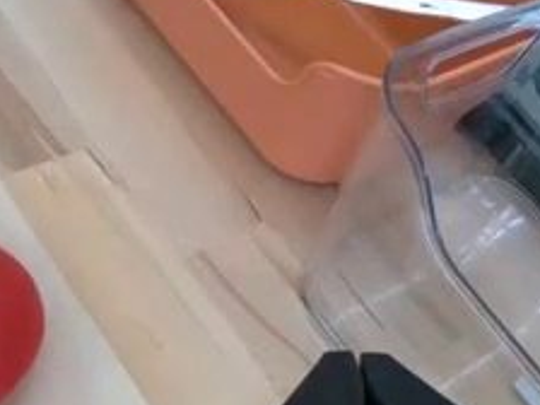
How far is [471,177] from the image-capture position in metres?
0.390

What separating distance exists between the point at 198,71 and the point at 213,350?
0.132m

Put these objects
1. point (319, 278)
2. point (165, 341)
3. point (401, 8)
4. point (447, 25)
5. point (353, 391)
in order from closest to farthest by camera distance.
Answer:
1. point (353, 391)
2. point (165, 341)
3. point (319, 278)
4. point (401, 8)
5. point (447, 25)

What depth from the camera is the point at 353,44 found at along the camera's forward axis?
41.6 centimetres

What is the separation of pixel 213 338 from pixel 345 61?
17.9cm

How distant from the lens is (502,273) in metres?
0.358

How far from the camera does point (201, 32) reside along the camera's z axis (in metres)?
0.338

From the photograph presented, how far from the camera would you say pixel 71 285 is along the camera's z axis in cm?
28.5

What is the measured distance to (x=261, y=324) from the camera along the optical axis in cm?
30.0

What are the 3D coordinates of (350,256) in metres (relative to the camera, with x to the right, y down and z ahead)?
(0.035, 0.023, 0.335)

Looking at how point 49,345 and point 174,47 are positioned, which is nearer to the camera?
point 49,345

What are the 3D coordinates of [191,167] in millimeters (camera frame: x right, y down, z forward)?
(-33, -14, 337)

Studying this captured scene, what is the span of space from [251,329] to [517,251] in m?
0.145

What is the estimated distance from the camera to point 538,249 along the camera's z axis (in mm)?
376

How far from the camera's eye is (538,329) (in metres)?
0.344

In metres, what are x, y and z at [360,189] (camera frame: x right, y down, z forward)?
(0.041, -0.006, 0.352)

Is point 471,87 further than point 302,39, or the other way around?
point 302,39

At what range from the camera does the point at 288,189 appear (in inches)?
13.66

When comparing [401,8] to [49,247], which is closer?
[49,247]

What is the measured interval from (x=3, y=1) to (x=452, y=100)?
204 millimetres

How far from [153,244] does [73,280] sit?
3.5 cm

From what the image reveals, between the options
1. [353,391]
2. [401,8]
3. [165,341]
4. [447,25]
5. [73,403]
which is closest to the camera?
[353,391]

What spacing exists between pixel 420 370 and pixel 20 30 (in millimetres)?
226
